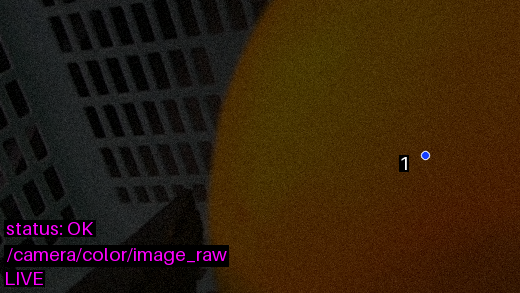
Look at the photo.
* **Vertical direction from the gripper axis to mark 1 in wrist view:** up
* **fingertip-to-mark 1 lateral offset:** right by 0.3 centimetres
